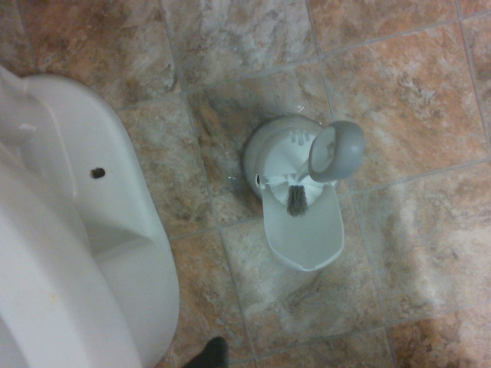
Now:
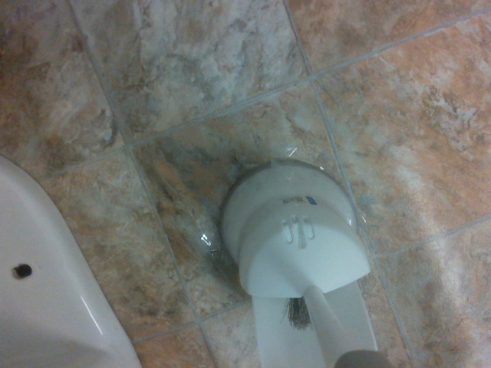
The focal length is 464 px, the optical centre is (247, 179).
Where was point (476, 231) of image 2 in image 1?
[428, 181]
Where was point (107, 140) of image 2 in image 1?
[169, 87]
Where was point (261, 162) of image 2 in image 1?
[277, 114]
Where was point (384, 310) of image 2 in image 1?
[356, 233]
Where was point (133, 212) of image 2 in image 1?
[180, 141]
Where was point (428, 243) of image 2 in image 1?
[392, 185]
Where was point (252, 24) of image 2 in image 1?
[281, 15]
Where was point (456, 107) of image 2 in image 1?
[421, 89]
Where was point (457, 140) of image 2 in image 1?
[419, 113]
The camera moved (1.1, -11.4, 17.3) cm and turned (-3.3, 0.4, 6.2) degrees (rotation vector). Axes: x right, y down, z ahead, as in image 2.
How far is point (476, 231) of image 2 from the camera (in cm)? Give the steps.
In image 1: (428, 181)
Lens distortion: small
Without the rotation = (428, 181) rotated by (3.3, -0.4, -6.2) degrees = (422, 135)
Parallax in y = 135 - 231 = -96 px
Pixels from centre = 135 - 179 = -44 px
Depth = (focal length · move down - pixels from centre · move ahead) / parallax = (464 · (-11.4) - (-44) · 17.3) / (-96) = (-5289.6 - (-761.2)) / (-96) = -4528.4 / (-96) = 47.2 cm
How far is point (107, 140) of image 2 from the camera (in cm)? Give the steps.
In image 1: (169, 87)
Lens distortion: small
Without the rotation = (169, 87) rotated by (3.3, -0.4, -6.2) degrees = (154, 68)
Parallax in y = 68 - 140 = -72 px
Pixels from centre = 68 - 179 = -111 px
Depth = (focal length · move down - pixels from centre · move ahead) / parallax = (464 · (-11.4) - (-111) · 17.3) / (-72) = (-5289.6 - (-1920.3)) / (-72) = -3369.3 / (-72) = 46.8 cm
